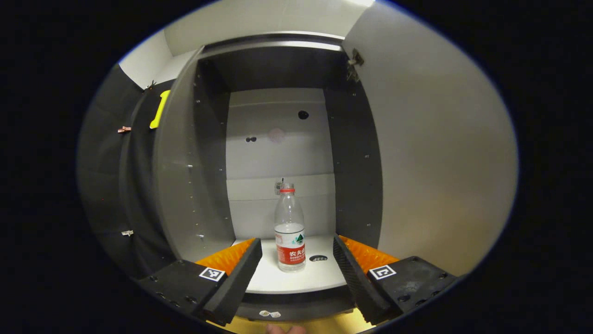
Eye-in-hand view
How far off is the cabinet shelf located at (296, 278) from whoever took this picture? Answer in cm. Approximately 23.1cm.
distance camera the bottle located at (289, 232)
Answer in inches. Approximately 10.2in.
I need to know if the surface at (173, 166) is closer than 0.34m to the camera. Yep.
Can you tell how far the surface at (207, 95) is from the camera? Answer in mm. Approximately 294mm.
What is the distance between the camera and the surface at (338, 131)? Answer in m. Approximately 0.415m.
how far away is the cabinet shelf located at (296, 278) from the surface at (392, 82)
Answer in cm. Approximately 44.0cm.
